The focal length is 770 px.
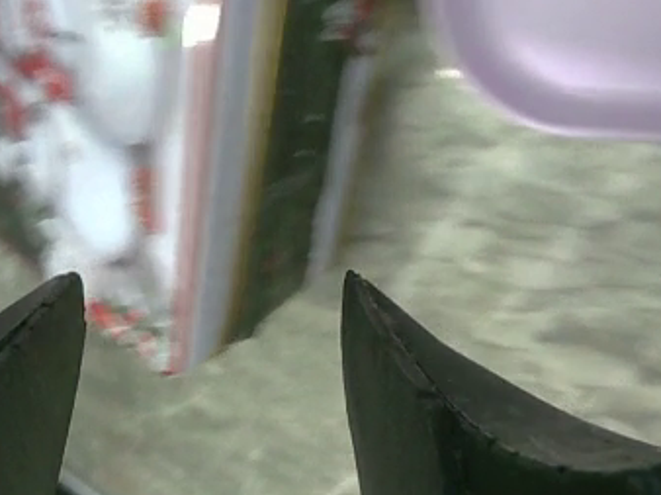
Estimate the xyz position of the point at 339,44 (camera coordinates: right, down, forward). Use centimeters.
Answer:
(0.2, -4.8, 17.9)

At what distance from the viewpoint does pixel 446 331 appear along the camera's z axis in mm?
250

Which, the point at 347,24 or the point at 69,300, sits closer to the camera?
the point at 69,300

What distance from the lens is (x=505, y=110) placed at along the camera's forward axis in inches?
8.13

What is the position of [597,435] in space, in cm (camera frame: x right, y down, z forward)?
(2.6, 1.8, 8.1)

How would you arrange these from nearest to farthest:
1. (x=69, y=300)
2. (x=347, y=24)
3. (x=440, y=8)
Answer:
(x=69, y=300) < (x=347, y=24) < (x=440, y=8)

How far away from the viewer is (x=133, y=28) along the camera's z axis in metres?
0.170

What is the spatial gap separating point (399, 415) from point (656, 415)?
152 millimetres

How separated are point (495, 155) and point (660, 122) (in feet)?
0.137

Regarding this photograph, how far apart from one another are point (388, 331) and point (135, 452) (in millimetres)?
316

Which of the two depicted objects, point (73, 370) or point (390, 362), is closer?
point (390, 362)

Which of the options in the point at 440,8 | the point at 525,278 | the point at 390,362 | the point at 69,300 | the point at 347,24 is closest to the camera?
the point at 390,362

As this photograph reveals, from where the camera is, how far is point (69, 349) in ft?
0.447

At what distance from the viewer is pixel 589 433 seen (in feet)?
0.267

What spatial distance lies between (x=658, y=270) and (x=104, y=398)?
0.280 m

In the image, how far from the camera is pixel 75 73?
0.621ft

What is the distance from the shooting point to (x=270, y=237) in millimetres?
202

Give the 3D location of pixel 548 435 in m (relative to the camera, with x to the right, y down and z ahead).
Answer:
(0.021, 0.018, 0.078)

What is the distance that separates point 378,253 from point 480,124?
0.190 ft

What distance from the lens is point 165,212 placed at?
190 millimetres

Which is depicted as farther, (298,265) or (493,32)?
(298,265)

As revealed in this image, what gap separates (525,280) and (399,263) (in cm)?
4.0

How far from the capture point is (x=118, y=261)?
0.689 ft
